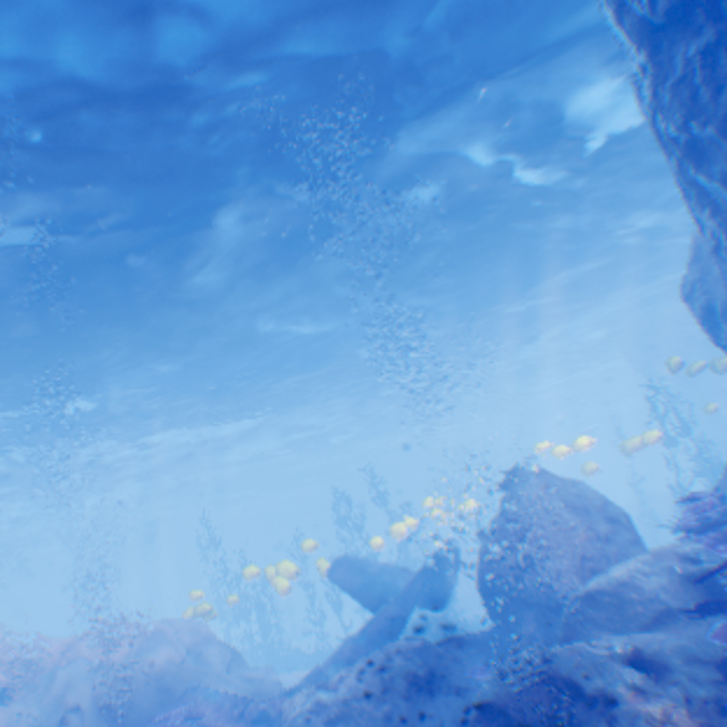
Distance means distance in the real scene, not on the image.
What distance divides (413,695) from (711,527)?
566 centimetres

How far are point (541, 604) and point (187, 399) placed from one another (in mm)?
22236

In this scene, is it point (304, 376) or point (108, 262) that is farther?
point (304, 376)

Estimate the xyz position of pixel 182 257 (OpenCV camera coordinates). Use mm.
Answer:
(-4818, -2778, 19067)

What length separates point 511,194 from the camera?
2239cm

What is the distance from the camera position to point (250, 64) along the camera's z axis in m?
12.9

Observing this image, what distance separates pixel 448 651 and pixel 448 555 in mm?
4616

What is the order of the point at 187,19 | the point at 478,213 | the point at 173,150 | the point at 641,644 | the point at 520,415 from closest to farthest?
the point at 641,644 < the point at 187,19 < the point at 173,150 < the point at 478,213 < the point at 520,415

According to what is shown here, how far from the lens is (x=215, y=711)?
1501 centimetres

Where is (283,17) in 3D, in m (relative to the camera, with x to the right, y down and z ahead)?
(-1.39, -5.62, 12.18)

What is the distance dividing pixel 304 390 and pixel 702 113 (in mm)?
28225

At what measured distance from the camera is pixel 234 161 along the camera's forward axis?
15.7 m

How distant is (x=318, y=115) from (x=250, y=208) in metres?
3.45

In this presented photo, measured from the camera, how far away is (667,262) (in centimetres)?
3519

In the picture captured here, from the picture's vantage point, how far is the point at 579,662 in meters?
8.66

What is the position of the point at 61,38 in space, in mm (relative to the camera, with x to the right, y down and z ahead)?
(-4606, -4947, 10740)

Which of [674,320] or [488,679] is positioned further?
[674,320]

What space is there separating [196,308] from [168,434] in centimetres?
1690

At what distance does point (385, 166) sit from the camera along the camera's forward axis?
1822cm

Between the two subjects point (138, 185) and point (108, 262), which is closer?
point (138, 185)

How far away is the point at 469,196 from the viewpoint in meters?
21.6

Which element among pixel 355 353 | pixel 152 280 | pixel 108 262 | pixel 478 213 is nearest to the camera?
pixel 108 262

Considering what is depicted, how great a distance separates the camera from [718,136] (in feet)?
35.4
